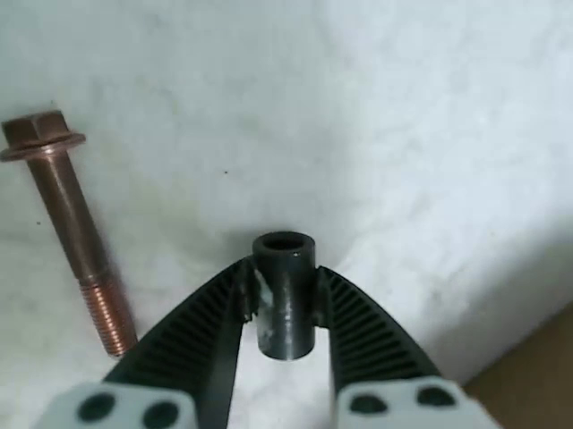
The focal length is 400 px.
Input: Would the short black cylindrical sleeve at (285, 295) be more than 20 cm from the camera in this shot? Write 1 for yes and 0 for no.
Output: 0
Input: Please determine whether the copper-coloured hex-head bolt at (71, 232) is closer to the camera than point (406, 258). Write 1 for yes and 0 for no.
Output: 1
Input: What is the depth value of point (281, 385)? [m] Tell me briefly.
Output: The z-distance from the camera to point (281, 385) is 0.158 m.
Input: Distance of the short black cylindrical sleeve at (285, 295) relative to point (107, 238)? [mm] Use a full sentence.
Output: Measured in 3D, the distance from point (107, 238) to the short black cylindrical sleeve at (285, 295) is 61 mm.
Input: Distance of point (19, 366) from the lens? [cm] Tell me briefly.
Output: Point (19, 366) lies at roughly 14.2 cm from the camera.
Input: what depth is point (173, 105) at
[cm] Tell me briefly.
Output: Looking through the camera, point (173, 105) is about 12.1 cm away.
